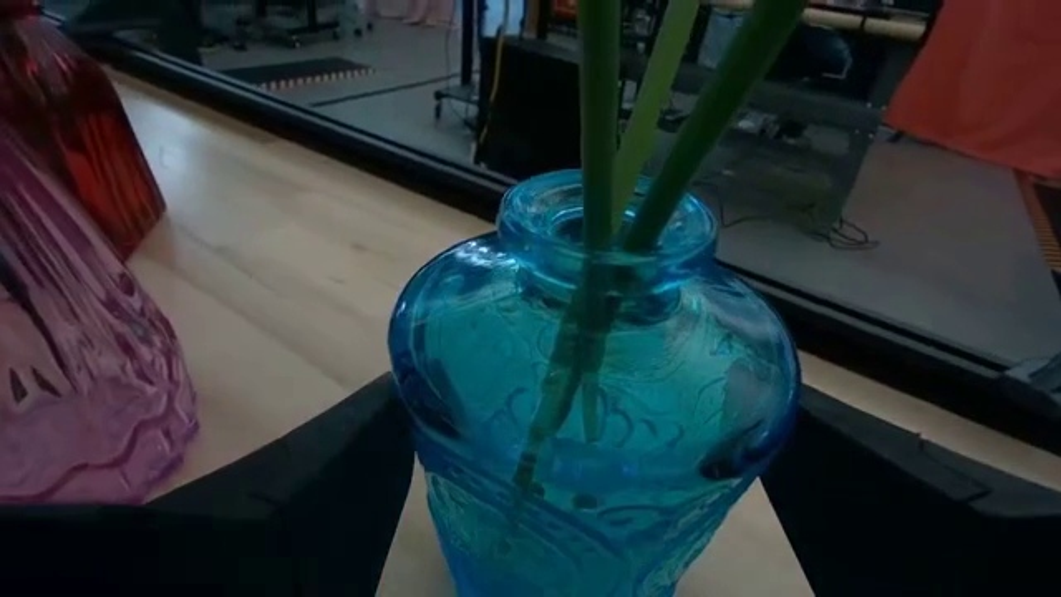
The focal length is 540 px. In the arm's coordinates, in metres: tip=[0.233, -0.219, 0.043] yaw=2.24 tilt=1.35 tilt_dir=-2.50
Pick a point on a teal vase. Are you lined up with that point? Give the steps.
Teal vase: at (591, 398)
Where the gripper would land if lowered straight down: (553, 555)
Gap right in the image ≈ -0.005 m (measured in the arm's xy plane; from this camera angle, the point appears right of the landing spot)
Gap up in the image ≈ -0.025 m (measured in the arm's xy plane; from this camera angle, the point appears above the landing spot)
Image right, in the arm's axes = (cos(yaw), sin(yaw)) = (cos(2.24), sin(2.24)) = (-0.620, 0.784)
Image up, in the arm's axes = (-sin(yaw), cos(yaw)) = (-0.784, -0.620)
Move = gap right × image right + gap up × image up = -0.005 × (-0.620, 0.784) + (-0.025) × (-0.784, -0.620) = (0.023, 0.012) m
New position = tip + move = (0.233, -0.219) + (0.023, 0.012) = (0.256, -0.207) m
Length of the move = √(0.023² + 0.012²) = 0.026 m
Lined up (within 0.02 m)? 0.026 ≥ 0.02, so no
